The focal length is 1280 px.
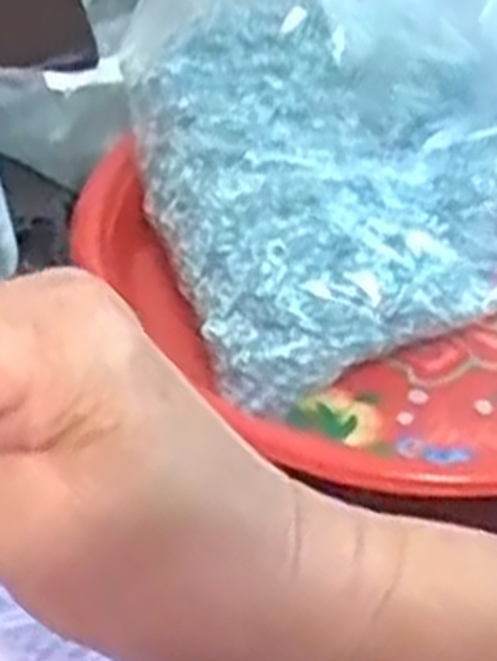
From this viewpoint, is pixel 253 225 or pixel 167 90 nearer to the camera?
pixel 253 225

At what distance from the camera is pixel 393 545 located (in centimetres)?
27.5

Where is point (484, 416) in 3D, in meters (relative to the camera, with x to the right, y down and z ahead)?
(0.080, 0.029, 0.432)

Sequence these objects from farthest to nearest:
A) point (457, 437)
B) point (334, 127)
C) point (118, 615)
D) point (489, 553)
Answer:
point (334, 127)
point (457, 437)
point (489, 553)
point (118, 615)

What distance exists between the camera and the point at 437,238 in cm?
45.3

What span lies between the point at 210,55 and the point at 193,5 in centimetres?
2.5

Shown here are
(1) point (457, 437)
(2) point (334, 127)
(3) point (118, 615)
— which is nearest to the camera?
(3) point (118, 615)

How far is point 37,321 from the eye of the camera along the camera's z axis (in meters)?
0.244

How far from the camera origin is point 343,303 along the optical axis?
0.423 metres

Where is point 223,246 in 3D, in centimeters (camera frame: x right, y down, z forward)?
(-0.8, -2.8, 43.8)

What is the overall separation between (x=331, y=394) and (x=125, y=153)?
5.23 inches

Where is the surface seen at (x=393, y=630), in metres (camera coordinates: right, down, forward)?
(0.030, 0.063, 0.265)

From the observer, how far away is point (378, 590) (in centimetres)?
26.6

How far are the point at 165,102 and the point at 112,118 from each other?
0.081ft

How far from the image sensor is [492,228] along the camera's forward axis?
1.568 feet

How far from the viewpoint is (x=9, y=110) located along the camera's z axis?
51.8 centimetres

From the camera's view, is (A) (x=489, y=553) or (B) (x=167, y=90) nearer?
(A) (x=489, y=553)

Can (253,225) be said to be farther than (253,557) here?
Yes

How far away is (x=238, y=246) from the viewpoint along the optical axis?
43.5 centimetres

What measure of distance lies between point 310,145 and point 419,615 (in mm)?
237

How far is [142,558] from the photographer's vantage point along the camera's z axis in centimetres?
24.3

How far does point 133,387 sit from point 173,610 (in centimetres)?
4.5

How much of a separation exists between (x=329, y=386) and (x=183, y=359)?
0.171 ft
